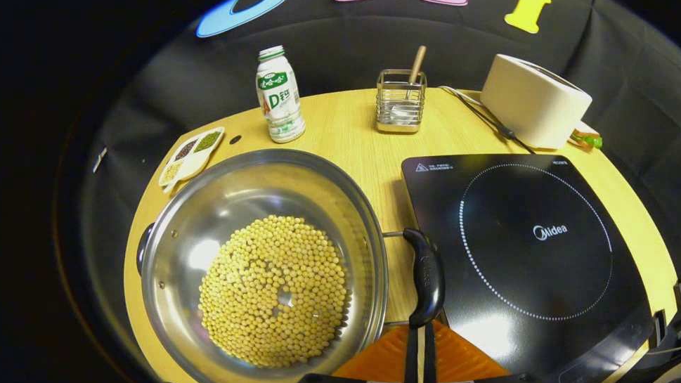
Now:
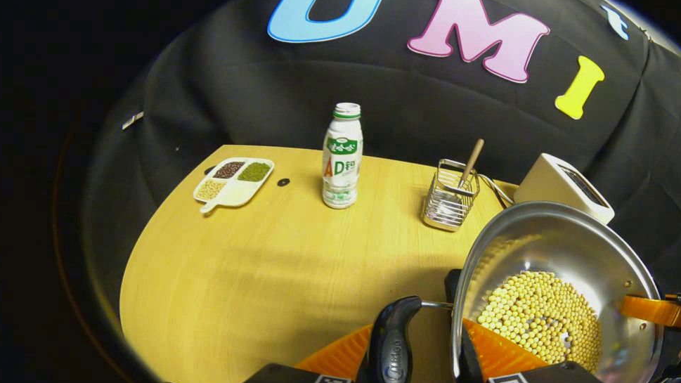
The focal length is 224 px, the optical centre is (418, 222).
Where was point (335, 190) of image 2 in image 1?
[277, 123]
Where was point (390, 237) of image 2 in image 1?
[342, 154]
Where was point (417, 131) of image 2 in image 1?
[362, 62]
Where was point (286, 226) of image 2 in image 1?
hidden
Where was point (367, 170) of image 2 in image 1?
[314, 104]
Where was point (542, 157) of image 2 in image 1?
[498, 57]
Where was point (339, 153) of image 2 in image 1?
[270, 87]
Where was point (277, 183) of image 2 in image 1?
[230, 142]
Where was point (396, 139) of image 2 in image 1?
[342, 75]
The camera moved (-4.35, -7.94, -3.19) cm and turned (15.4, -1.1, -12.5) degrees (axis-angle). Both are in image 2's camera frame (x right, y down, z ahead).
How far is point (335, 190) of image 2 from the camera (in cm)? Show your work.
Same point in image 1: (277, 123)
Lens distortion: too large to triangulate
Estimated depth ≈ 35.5 cm
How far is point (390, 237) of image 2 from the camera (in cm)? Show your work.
Same point in image 1: (342, 154)
Lens distortion: too large to triangulate
Estimated depth ≈ 37.0 cm
